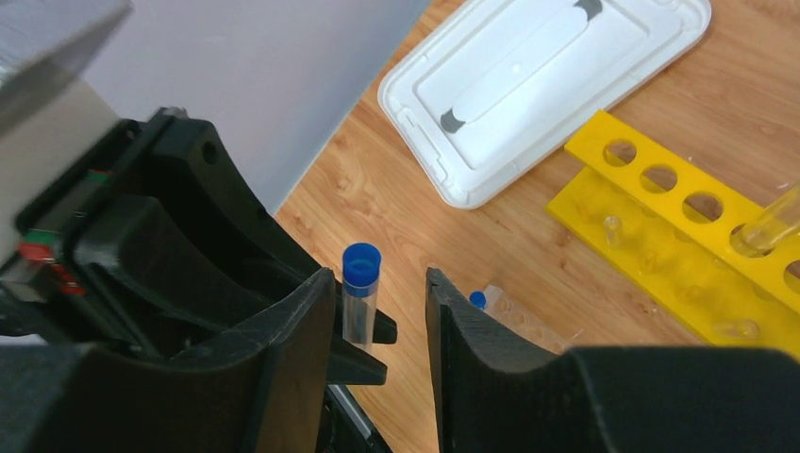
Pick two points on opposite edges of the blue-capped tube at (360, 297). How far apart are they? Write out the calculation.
Real size ≈ 1.2 cm
Endpoints: (342, 297), (375, 297)
Size in the image = 375 - 342 = 33 px
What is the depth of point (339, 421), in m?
0.442
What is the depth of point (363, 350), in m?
0.169
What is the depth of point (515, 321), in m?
0.383
